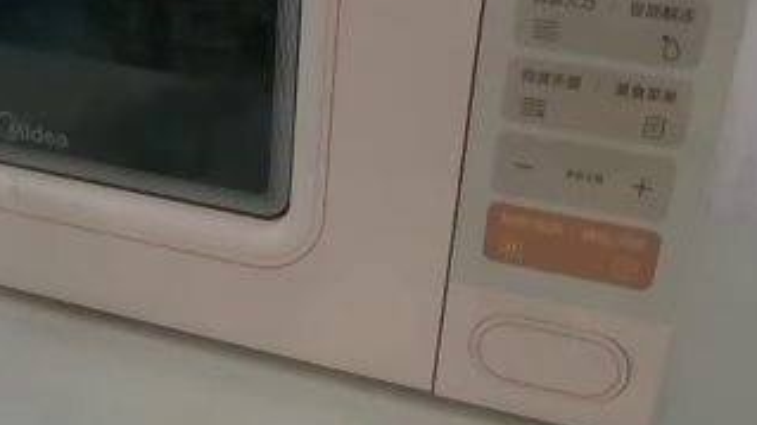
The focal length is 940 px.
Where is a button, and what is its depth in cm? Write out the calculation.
Position in the image: (554, 354)
Endpoints: (470, 340), (630, 374)
Size in pixels = √((630 − 470)² + (374 − 340)²) = 164 px
Real size ≈ 5.7 cm
Distance from the camera = focal length × real size / size in pixels = 940 × 5.7 / 164 = 32.7 cm
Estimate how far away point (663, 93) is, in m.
0.29
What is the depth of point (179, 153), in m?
0.36
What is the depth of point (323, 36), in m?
0.32
